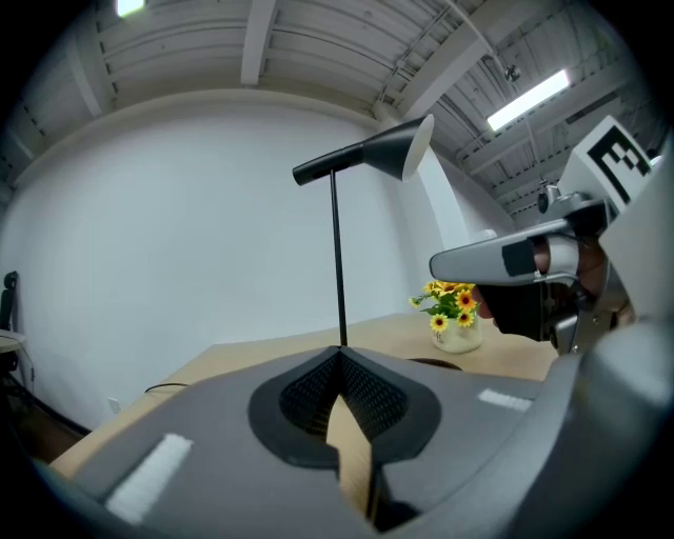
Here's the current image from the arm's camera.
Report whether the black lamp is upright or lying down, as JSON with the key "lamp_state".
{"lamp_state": "upright"}
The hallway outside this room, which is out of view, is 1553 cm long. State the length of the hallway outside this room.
1553 cm
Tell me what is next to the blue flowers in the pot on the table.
The flowers in the pot are yellow and orange, not blue, and a second gripper is next to them.
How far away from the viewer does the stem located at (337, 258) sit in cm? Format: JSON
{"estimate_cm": 27.3}
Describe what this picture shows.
A wide-angle view from a gripper shows a black lamp on a thin pole in front of a white wall, with a pot of yellow flowers on a wooden table and another gripper device at the right.
